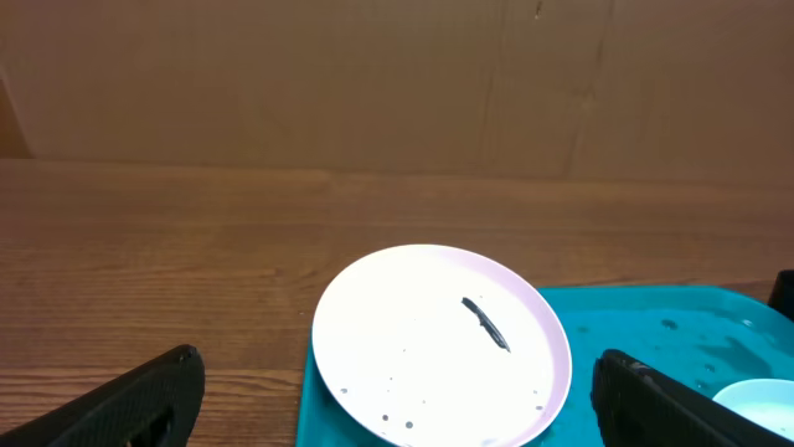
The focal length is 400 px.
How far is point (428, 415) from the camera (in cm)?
25.8
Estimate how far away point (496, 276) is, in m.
0.348
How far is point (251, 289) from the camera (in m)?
0.362
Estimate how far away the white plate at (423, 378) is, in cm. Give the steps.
Real size: about 18.1 cm
Edge pixels: (314, 346), (568, 346)
Size in the image = 568 - 314 = 254 px
Depth = focal length * real size / size in the image = 400 * 18.1 / 254 = 28.5 cm
